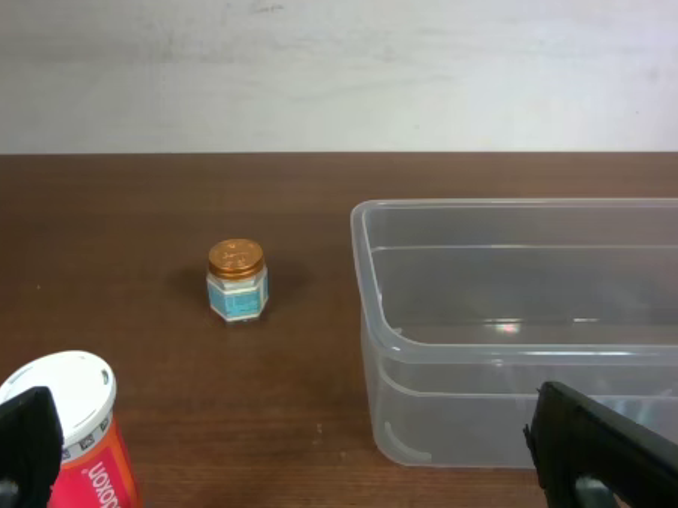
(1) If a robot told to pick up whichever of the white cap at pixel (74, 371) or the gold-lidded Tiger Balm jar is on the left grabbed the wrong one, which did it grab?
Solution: the gold-lidded Tiger Balm jar
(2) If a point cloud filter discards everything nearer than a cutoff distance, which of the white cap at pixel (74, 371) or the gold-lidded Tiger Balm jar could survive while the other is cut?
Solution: the gold-lidded Tiger Balm jar
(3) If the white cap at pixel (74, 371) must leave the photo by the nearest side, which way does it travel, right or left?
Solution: left
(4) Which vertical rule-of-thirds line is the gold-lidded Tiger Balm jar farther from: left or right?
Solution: right
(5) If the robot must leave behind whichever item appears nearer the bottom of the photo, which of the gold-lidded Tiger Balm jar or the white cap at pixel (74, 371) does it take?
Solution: the gold-lidded Tiger Balm jar
